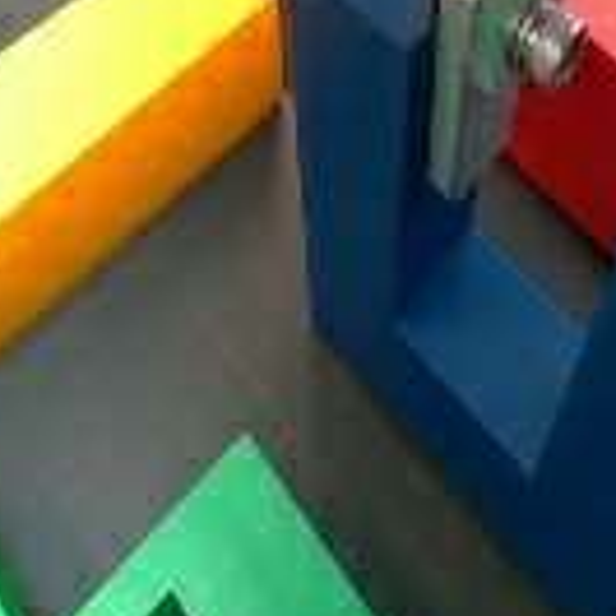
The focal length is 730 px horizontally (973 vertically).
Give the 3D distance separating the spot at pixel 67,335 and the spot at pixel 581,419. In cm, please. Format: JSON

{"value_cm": 14.0}

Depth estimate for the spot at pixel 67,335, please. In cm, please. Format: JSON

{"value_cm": 20.9}

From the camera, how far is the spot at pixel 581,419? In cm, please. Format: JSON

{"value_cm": 13.6}

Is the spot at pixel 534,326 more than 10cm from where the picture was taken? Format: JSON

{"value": true}

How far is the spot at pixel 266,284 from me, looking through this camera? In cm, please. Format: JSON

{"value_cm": 21.4}

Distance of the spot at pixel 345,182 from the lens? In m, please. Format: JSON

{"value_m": 0.164}

